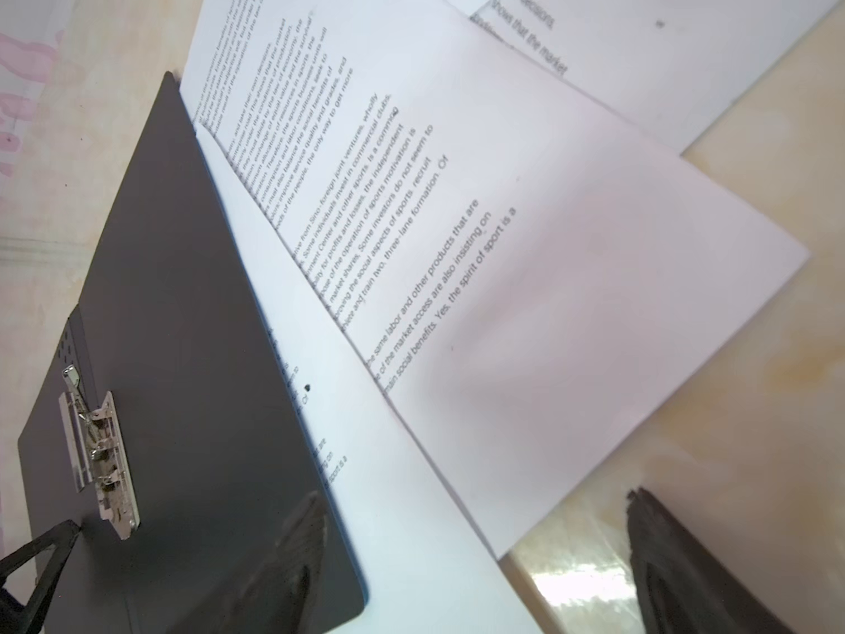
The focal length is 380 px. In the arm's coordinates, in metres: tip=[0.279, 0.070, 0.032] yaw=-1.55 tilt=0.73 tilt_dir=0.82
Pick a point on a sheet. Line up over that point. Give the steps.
Sheet: at (439, 586)
Going straight down, the gripper lands at: (511, 479)
Gap right in the image ≈ -0.028 m
Gap up in the image ≈ -0.039 m
Image right, in the arm's axes = (cos(yaw), sin(yaw)) = (cos(-1.55), sin(-1.55)) = (0.021, -1.000)
Image up, in the arm's axes = (-sin(yaw), cos(yaw)) = (1.000, 0.021)
Move = gap right * image right + gap up * image up = -0.028 * (0.021, -1.000) + (-0.039) * (1.000, 0.021) = (-0.040, 0.027) m
Goal = tip + move = (0.279, 0.070) + (-0.040, 0.027) = (0.239, 0.097) m
Distance to move = sqrt((-0.040)^2 + 0.027^2) = 0.048 m
Lined up before moving (within 0.02 m)? 0.048 >= 0.02, so no
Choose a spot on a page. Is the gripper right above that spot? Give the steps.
Page: at (531, 267)
Going straight down, the gripper lands at: (511, 479)
Gap right in the image ≈ 0.007 m
Gap up in the image ≈ 0.060 m
Image right, in the arm's axes = (cos(yaw), sin(yaw)) = (cos(-1.55), sin(-1.55)) = (0.021, -1.000)
Image up, in the arm's axes = (-sin(yaw), cos(yaw)) = (1.000, 0.021)
Move = gap right * image right + gap up * image up = 0.007 * (0.021, -1.000) + 0.060 * (1.000, 0.021) = (0.060, -0.006) m
Goal = tip + move = (0.279, 0.070) + (0.060, -0.006) = (0.339, 0.064) m
Distance to move = sqrt(0.060^2 + (-0.006)^2) = 0.060 m
Lined up (within 0.02 m)? 0.060 >= 0.02, so no
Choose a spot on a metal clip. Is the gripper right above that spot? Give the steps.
Metal clip: at (96, 458)
Going straight down, the gripper lands at: (511, 479)
Gap right in the image ≈ -0.336 m
Gap up in the image ≈ -0.055 m, ignoring height (the point only appears above the landing spot because of the viewpoint)
Image right, in the arm's axes = (cos(yaw), sin(yaw)) = (cos(-1.55), sin(-1.55)) = (0.021, -1.000)
Image up, in the arm's axes = (-sin(yaw), cos(yaw)) = (1.000, 0.021)
Move = gap right * image right + gap up * image up = -0.336 * (0.021, -1.000) + (-0.055) * (1.000, 0.021) = (-0.062, 0.335) m
Goal = tip + move = (0.279, 0.070) + (-0.062, 0.335) = (0.217, 0.405) m
Distance to move = sqrt((-0.062)^2 + 0.335^2) = 0.341 m
Lined up (within 0.02 m)? 0.341 >= 0.02, so no
